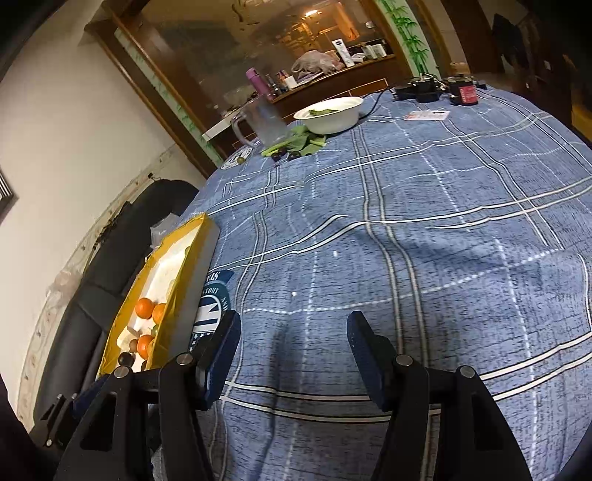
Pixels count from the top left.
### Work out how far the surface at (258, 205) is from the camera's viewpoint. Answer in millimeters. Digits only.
350

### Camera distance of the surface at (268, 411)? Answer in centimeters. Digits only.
13.1

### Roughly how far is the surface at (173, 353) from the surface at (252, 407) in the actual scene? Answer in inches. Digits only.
4.3

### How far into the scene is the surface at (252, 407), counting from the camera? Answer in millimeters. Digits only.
138

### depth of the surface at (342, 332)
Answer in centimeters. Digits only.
15.3

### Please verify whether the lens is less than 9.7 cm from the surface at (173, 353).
No.

